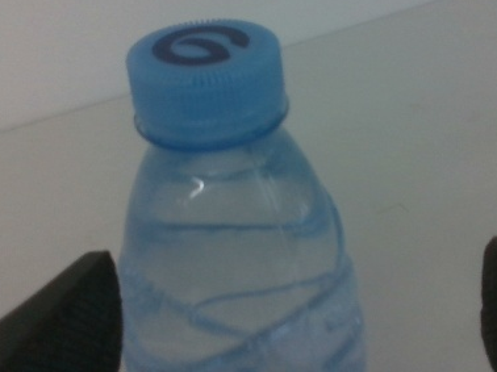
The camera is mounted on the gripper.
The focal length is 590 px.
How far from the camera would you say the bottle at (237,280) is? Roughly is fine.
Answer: 28 centimeters
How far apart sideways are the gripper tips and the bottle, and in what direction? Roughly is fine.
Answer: 3 centimeters left
